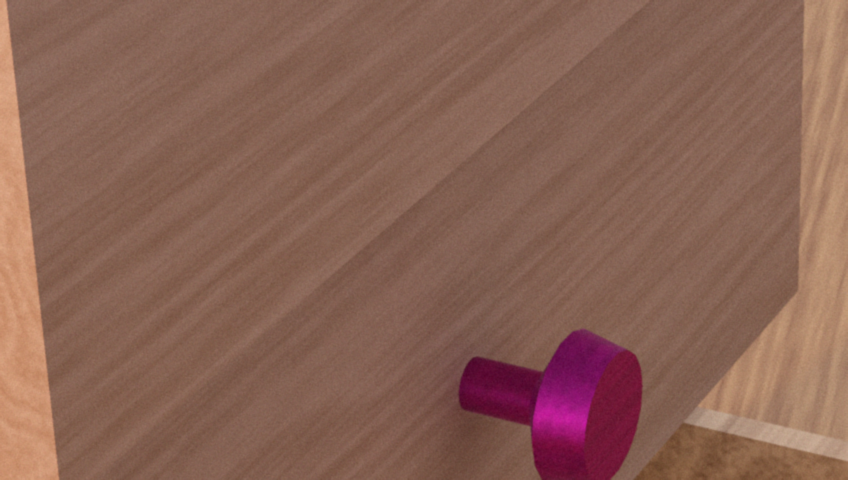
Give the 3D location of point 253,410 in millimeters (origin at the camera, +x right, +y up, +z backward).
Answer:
(-26, -26, -469)

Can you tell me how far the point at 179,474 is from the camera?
45.2 cm

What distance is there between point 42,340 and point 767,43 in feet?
1.001

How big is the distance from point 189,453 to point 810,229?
87.0cm

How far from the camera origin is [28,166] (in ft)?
1.156

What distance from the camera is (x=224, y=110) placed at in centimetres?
39.0

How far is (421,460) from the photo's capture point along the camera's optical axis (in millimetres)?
526

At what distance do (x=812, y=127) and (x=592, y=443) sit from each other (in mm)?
887

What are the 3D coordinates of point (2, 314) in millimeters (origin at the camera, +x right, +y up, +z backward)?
(-51, -9, -364)

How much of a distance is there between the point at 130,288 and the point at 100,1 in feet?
0.128

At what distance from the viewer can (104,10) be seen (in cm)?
36.0

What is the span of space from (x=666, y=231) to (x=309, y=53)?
0.212 m

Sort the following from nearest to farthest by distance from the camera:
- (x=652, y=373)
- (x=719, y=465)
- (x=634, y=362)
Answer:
(x=634, y=362), (x=652, y=373), (x=719, y=465)

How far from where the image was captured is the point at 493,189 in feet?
1.744

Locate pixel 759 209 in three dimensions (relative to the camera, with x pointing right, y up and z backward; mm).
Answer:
(73, 7, -654)

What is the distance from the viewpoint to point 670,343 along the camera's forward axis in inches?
24.48

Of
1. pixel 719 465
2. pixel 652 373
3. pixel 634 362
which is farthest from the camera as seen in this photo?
pixel 719 465

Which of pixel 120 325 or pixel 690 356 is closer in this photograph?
pixel 120 325

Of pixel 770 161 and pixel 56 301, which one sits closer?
pixel 56 301

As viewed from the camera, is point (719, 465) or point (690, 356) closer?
point (690, 356)

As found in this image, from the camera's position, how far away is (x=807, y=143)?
137.5 centimetres

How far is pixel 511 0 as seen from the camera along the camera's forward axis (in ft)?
1.508

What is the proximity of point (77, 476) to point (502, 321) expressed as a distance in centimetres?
18.0
